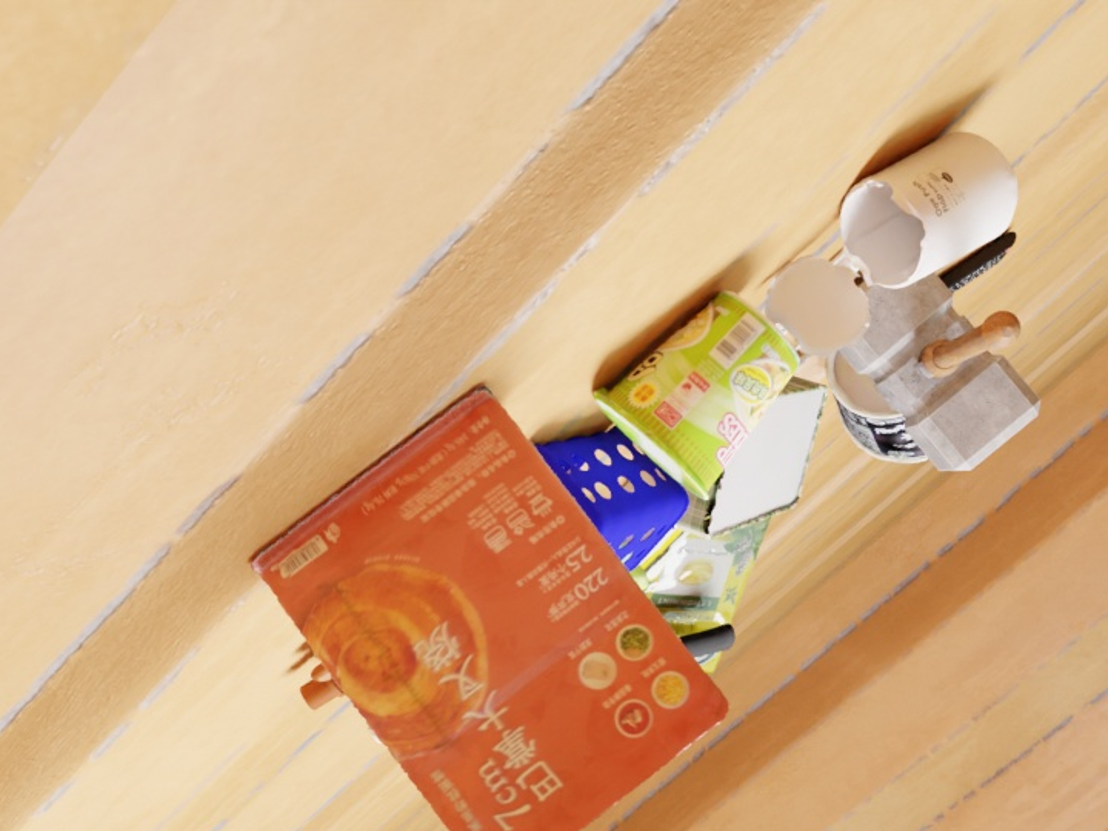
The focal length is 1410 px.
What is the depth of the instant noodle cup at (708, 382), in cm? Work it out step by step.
Edges: (767, 320), (642, 452)
Real size ≈ 11.7 cm
Apparent size = √((767 - 642)² + (452 - 320)²) = 182 px
Distance = focal length × real size / apparent size = 1410 × 11.7 / 182 = 90.6 cm
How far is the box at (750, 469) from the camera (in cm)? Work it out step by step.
Edges: (824, 387), (709, 534)
Real size ≈ 14.9 cm
Apparent size = √((824 - 709)² + (534 - 387)²) = 187 px
Distance = focal length × real size / apparent size = 1410 × 14.9 / 187 = 112.3 cm
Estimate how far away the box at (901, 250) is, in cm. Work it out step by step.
Edges: (769, 322), (1003, 154)
Real size ≈ 19.2 cm
Apparent size = √((1003 - 769)² + (322 - 154)²) = 288 px
Distance = focal length × real size / apparent size = 1410 × 19.2 / 288 = 94.0 cm
